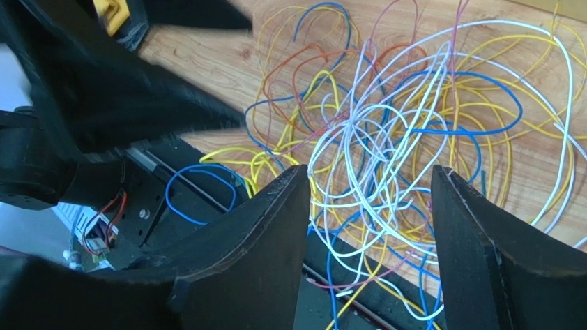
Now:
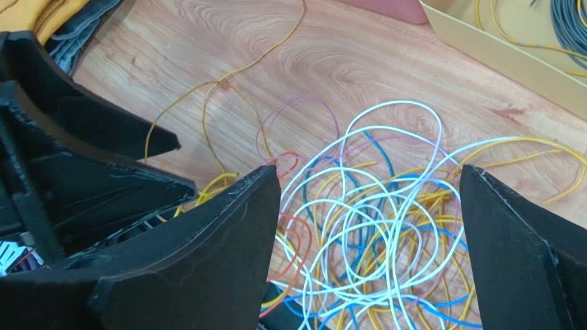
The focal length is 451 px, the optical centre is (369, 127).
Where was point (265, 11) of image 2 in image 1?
out of view
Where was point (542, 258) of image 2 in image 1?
on the gripper
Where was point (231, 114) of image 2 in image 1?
[250, 75]
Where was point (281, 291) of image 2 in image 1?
hidden
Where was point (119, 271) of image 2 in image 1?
on the gripper
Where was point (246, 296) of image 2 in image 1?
on the gripper
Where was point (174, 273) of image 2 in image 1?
on the gripper
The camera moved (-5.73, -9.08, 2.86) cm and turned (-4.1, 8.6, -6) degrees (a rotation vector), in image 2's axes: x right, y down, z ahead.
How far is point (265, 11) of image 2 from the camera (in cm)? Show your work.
Same point in image 1: out of view, so can't triangulate
Estimated depth ≈ 43.9 cm
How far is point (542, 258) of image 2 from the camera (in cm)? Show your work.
Same point in image 1: it moves with the camera, so can't triangulate
Estimated depth ≈ 7.6 cm
